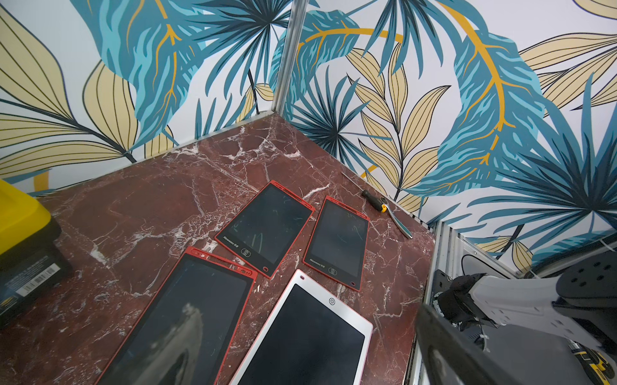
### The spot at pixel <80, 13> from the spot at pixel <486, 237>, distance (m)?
1.067 m

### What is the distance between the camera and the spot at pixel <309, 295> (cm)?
43.9 cm

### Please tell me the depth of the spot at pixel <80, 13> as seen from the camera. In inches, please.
12.8 in

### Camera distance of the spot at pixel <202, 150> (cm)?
59.5 cm

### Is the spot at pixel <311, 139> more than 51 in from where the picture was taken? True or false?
false

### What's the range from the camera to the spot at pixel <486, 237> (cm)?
69.6 cm

